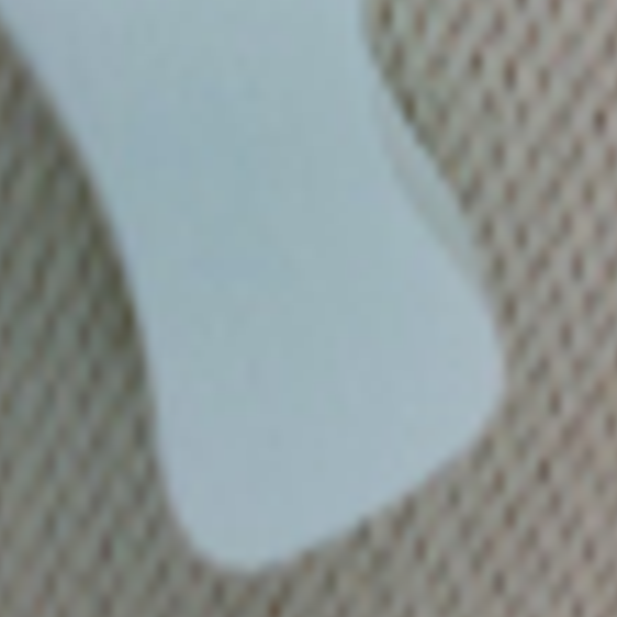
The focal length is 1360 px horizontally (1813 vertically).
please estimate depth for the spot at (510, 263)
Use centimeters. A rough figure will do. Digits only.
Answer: 10
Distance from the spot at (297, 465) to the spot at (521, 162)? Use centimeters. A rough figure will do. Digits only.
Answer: 2
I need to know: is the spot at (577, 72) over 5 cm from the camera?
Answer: yes
